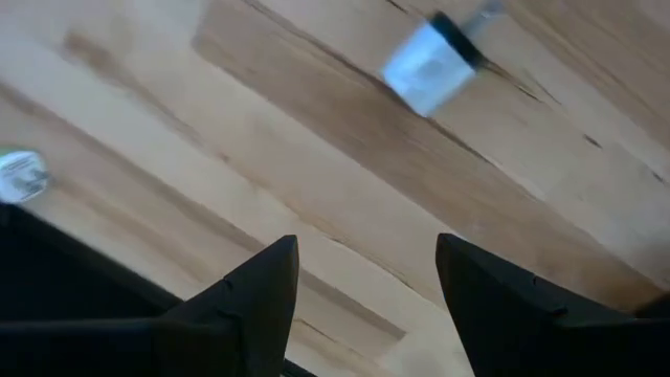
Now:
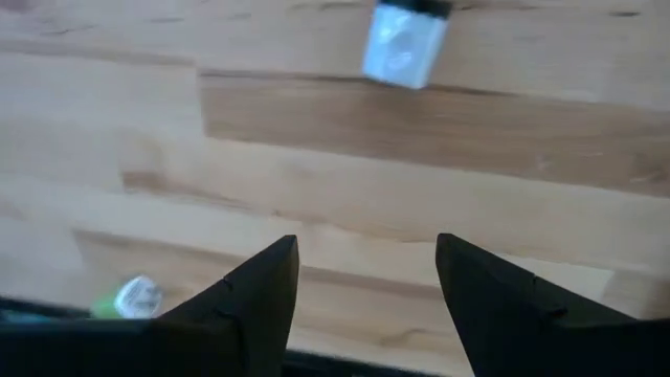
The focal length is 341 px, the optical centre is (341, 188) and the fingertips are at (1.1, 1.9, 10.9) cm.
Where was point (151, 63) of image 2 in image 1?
out of view
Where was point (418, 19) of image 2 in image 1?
[454, 58]
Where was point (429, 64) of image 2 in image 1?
[441, 102]
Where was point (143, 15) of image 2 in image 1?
out of view
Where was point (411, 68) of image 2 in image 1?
[425, 96]
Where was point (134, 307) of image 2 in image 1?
[9, 182]
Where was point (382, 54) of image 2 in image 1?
[409, 71]
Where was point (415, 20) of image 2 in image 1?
[451, 57]
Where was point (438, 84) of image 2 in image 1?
[436, 121]
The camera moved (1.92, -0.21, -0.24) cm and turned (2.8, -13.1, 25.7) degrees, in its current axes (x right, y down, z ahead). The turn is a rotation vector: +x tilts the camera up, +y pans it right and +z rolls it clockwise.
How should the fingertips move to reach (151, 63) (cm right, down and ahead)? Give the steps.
In image 1: out of view, so can't triangulate
Estimated depth ≈ 18.3 cm
Right of the camera ≈ -10.4 cm
Down from the camera ≈ -6.8 cm
From the fingertips = (right, down, depth) - fingertips = (-10.4, -6.8, 18.3) - (1.1, 1.9, 10.9) = (-11.5, -8.7, 7.4) cm
Between the fingers? no
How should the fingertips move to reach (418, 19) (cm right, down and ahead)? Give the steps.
In image 1: (454, 58)
Lens distortion: small
Corrected for the turn = (454, 58) rotated by (-2.8, 13.1, -25.7) degrees = (471, 10)
Disparity in x = 471 - 418 = 53 px
Pixels from centre = 471 - 341 = 130 px
Depth = (focal length · move right - pixels from centre · move ahead) / disparity = (341 · 1.92 - 130 · (-0.24)) / 53 = (654.72 - (-31.2)) / 53 = 685.92 / 53 = 12.9 cm
Right of the camera = (x - centre x) · depth / focal length = (418 - 341) · 12.9 / 341 = 2.9 cm
Down from the camera = (y - centre y) · depth / focal length = (19 - 188) · 12.9 / 341 = -6.4 cm
From the fingertips = (right, down, depth) - fingertips = (2.9, -6.4, 12.9) - (1.1, 1.9, 10.9) = (1.8, -8.3, 2.0) cm
Between the fingers? no
